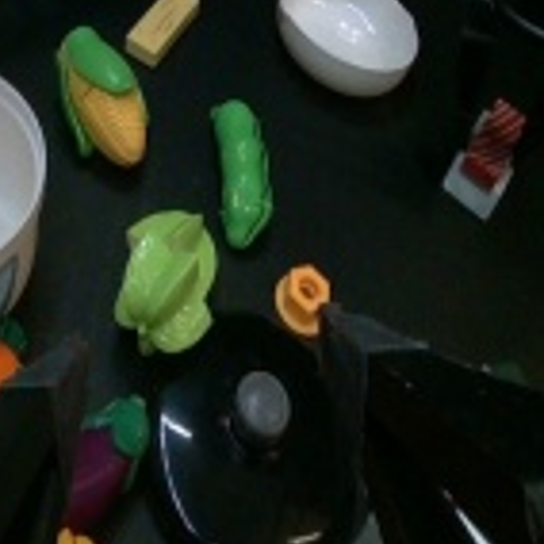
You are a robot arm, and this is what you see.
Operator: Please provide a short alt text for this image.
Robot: Assorted toy foods and kitchenware are spread out beneath a robotic gripper.
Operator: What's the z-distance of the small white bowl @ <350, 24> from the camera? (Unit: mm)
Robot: ~508 millimeters
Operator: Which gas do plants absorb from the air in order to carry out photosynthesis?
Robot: Carbon dioxide
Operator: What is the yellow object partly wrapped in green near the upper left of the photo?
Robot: It is a toy ear of corn with green husks.
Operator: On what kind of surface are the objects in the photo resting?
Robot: A dark, flat surface
